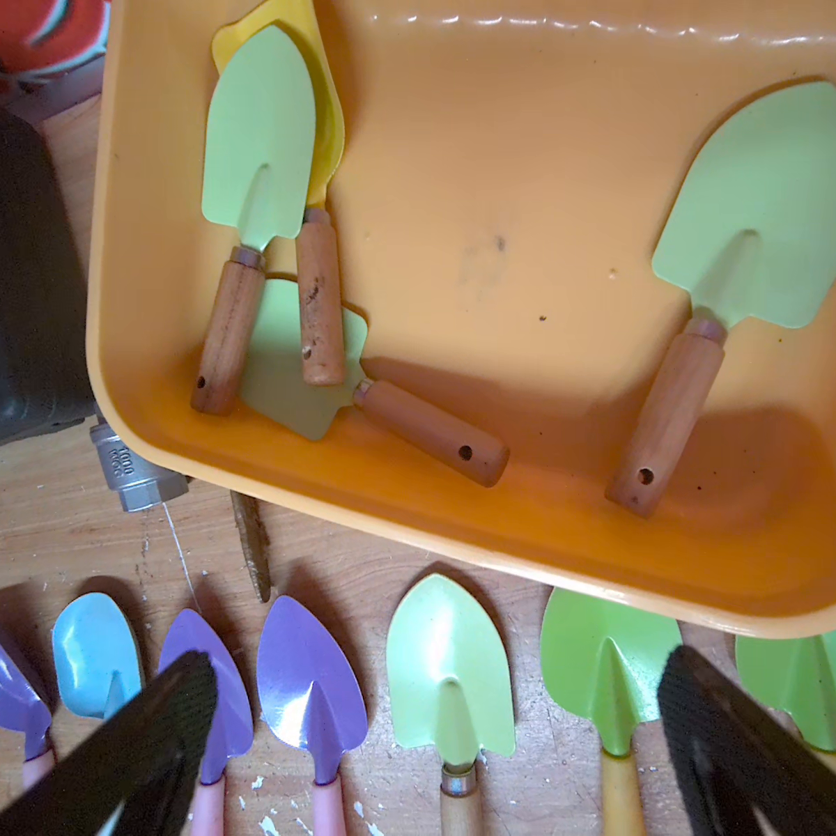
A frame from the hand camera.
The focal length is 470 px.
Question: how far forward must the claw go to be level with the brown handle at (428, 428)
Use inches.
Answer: 5.7 in.

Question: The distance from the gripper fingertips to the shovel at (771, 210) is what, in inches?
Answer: 9.1 in.

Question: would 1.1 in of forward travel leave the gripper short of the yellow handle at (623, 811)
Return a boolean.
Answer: True

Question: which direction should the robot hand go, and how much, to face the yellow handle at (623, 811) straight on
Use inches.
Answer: 3.6 in right / 7.4 in down.

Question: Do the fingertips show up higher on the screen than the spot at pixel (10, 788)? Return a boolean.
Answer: True.

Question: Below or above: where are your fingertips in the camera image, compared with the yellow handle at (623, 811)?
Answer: Above.

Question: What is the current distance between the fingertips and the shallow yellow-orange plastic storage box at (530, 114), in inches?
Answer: 9.4 in.

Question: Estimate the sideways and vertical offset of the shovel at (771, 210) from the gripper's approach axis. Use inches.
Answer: 5.8 in right / 2.7 in up.

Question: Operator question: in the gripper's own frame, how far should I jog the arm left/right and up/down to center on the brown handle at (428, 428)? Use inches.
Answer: 0.3 in left / 1.0 in down.

